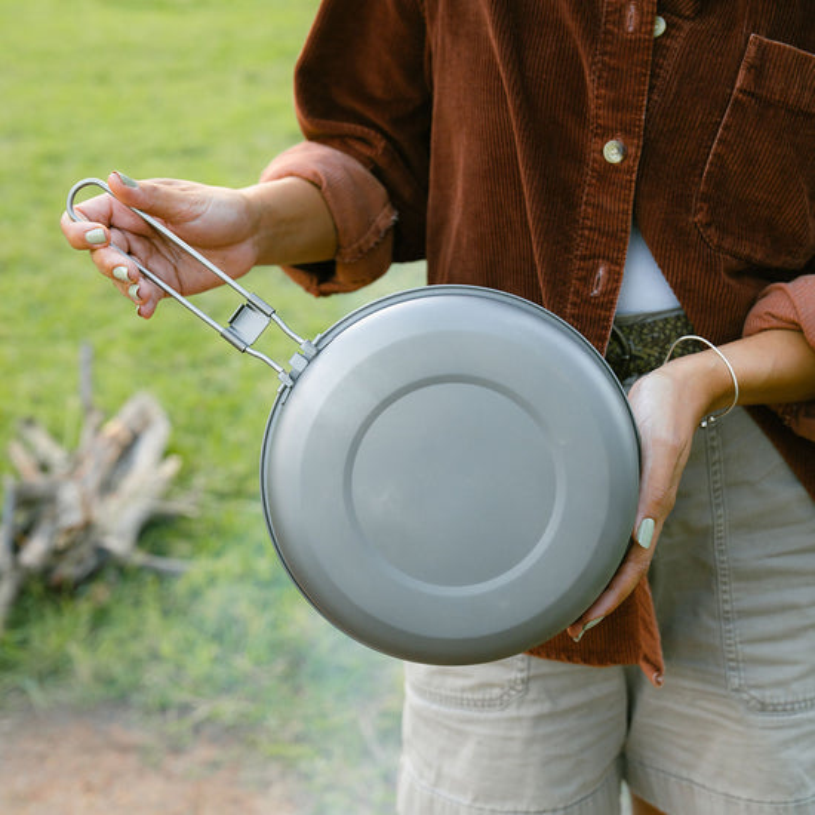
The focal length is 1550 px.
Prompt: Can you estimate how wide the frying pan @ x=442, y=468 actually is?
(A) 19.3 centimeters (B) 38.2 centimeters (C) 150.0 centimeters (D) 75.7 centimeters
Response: A

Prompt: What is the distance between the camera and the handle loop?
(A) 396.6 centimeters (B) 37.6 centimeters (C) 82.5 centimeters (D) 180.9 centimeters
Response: C

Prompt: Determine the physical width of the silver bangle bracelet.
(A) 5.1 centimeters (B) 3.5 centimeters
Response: A

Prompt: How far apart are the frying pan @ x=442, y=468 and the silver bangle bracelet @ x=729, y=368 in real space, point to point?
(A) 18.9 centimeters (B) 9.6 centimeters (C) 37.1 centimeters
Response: A

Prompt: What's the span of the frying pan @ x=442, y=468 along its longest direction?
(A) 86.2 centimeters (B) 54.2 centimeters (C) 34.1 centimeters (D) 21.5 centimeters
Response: C

